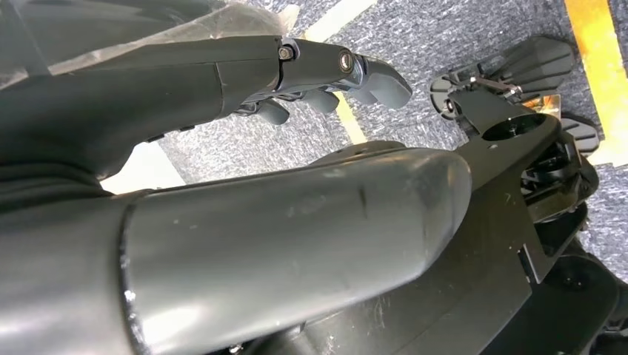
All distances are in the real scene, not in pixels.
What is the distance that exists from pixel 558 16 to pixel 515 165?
0.35 metres

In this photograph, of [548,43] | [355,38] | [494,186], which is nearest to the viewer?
[494,186]

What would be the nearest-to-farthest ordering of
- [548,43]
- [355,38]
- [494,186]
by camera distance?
[494,186] → [548,43] → [355,38]

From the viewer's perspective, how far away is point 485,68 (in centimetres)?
48.0

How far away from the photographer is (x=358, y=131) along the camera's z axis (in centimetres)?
67.4

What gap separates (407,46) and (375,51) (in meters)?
0.06

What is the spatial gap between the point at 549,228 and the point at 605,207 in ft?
1.32

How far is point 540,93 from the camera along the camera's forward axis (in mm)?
452

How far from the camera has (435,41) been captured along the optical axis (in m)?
0.51

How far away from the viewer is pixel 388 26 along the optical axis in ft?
1.76

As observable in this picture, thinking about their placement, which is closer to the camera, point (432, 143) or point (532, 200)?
point (532, 200)

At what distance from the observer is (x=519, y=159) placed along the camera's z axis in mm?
192

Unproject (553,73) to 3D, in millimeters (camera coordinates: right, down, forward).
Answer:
(326, -139, 431)

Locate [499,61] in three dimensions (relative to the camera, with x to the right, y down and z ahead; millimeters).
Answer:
(271, -168, 465)

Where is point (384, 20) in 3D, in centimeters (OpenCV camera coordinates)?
(11.8, -26.0, 53.4)

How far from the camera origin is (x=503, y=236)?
18.5 cm

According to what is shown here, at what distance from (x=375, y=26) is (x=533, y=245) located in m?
0.46

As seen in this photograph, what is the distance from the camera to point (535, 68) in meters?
0.44

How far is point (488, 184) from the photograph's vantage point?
18.0cm

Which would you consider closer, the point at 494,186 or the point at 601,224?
the point at 494,186

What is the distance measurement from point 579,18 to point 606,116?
0.456 ft

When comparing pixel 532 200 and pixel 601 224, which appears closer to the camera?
pixel 532 200

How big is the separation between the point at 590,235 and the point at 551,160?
449 mm
